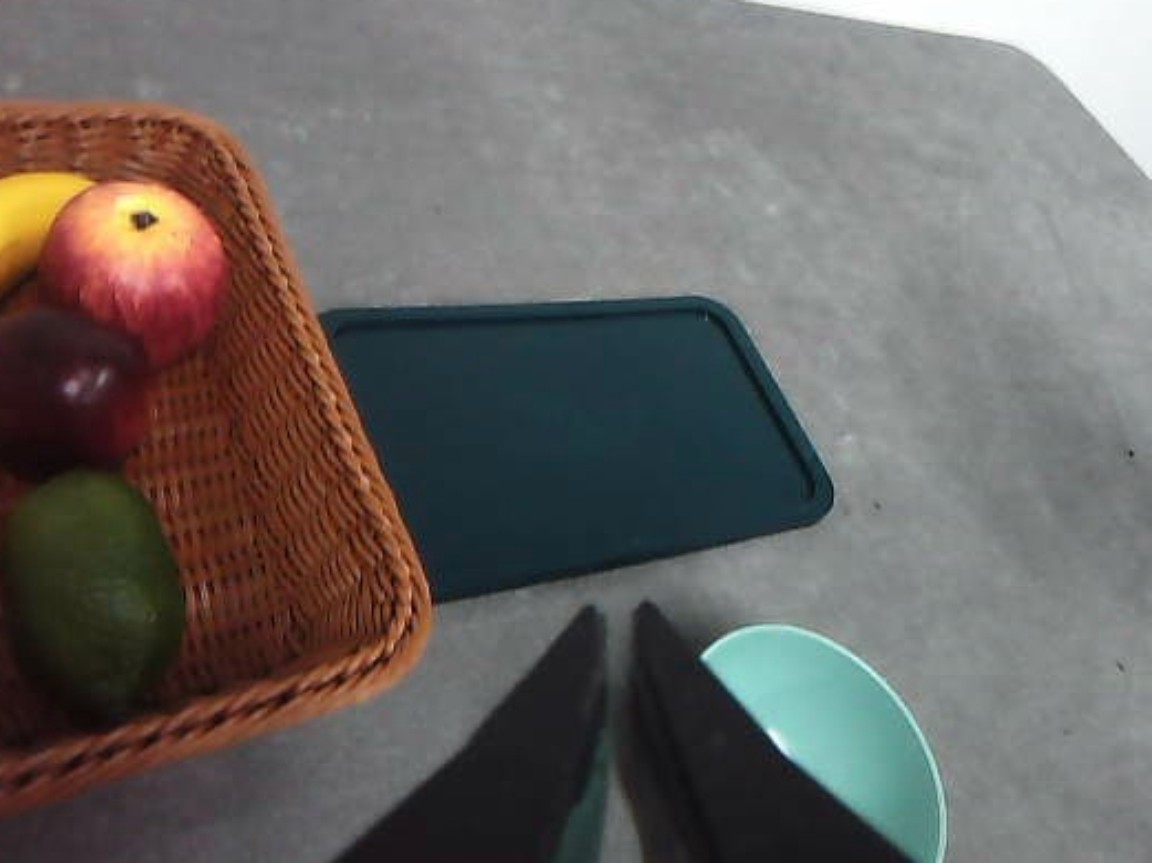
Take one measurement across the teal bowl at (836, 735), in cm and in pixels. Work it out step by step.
Physical size: about 11.5 cm
Edges: (744, 626), (947, 830)
Size in pixels = sqrt((947 - 744)^2 + (830 - 626)^2) = 288 px
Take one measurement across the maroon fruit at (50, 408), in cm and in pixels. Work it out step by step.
Physical size: about 6.3 cm
Edges: (31, 475), (79, 314)
Size in pixels = sqrt((79 - 31)^2 + (475 - 314)^2) = 168 px
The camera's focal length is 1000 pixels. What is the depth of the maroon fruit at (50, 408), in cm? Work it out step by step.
Depth = focal length * physical size / size in pixels = 1000 * 6.3 / 168 = 37.5 cm
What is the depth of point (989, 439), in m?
0.672
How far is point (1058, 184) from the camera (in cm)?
97.2
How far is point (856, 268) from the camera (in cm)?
73.8
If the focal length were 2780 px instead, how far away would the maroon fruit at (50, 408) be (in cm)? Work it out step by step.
Depth = focal length * physical size / size in pixels = 2780 * 6.3 / 168 = 104.2 cm
